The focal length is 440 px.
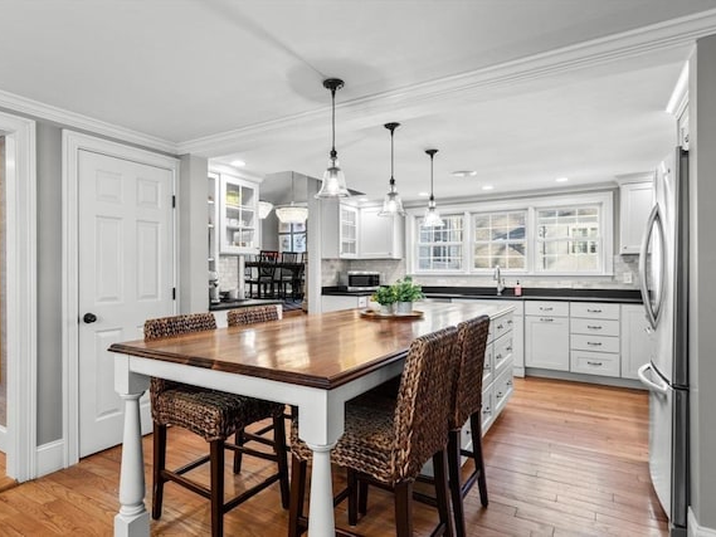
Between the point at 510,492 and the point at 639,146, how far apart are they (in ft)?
9.80

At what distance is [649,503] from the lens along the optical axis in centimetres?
237

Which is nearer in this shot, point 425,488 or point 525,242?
point 425,488

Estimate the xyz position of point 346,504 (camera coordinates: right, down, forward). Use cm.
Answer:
(-6, 123, 230)

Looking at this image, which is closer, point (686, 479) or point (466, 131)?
point (686, 479)

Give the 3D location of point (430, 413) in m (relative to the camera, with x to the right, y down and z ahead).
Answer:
(0.27, 0.53, 1.62)

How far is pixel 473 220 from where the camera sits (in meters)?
6.18

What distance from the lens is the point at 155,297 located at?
11.0ft

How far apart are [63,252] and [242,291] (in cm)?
213

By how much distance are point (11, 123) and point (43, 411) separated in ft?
5.71

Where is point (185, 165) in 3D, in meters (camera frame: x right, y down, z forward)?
(-1.39, -0.83, 3.54)

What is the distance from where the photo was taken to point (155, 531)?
2064 mm

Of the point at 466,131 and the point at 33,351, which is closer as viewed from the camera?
the point at 33,351

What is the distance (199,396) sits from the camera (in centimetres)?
203

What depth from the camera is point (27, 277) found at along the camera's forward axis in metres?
2.58

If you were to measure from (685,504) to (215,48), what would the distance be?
294 cm

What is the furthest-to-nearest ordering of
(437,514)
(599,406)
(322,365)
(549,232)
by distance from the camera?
(549,232)
(599,406)
(437,514)
(322,365)

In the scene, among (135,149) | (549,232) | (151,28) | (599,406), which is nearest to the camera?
(151,28)

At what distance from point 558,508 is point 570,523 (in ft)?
0.46

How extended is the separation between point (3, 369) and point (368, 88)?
2.95 metres

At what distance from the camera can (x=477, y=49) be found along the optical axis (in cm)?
210

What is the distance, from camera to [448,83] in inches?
94.6

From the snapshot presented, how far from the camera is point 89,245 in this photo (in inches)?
115
